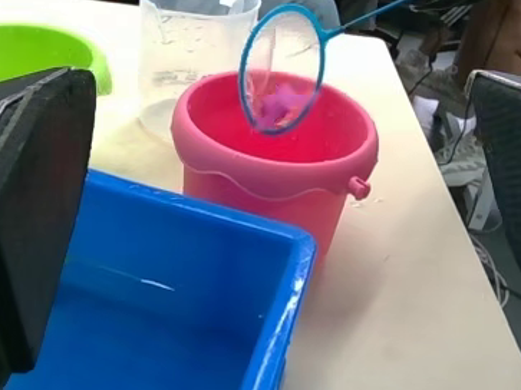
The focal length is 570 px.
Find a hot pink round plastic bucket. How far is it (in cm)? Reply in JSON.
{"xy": [296, 178], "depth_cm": 26.5}
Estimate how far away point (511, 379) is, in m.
0.274
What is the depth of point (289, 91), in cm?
33.6
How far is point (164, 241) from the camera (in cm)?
25.5
